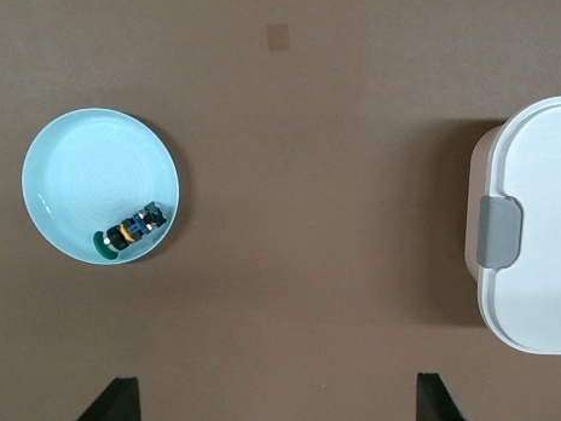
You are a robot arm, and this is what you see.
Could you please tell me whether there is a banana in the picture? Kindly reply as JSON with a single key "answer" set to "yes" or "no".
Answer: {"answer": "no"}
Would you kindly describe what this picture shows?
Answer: Seen from above, a light blue plate holding a small toy-like object with black, blue, yellow and green parts sits on a brown surface, with a white-lidded container on the right and two dark gripper fingers at the bottom edge.
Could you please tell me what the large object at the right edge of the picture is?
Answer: It is a container with a white lid and a grey latch, partly out of view.
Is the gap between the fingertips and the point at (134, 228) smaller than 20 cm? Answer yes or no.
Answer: No
